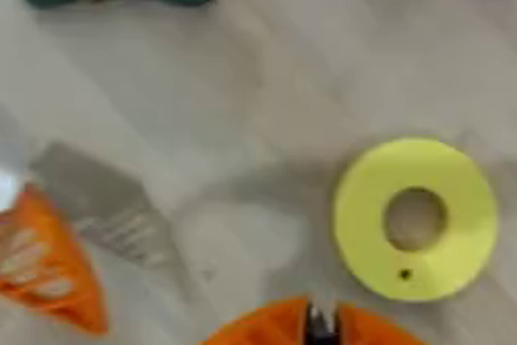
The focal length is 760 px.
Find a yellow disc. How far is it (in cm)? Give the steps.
Location: (424, 273)
Edge pixels: (333, 220), (497, 220)
Apparent span = 497 - 333 = 164 px
Actual span ≈ 8.9 cm
Distance = focal length · actual span / apparent span = 760 · 8.9 / 164 = 41.2 cm
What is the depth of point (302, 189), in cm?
42.0
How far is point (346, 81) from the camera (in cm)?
41.3
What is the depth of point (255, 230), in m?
0.42
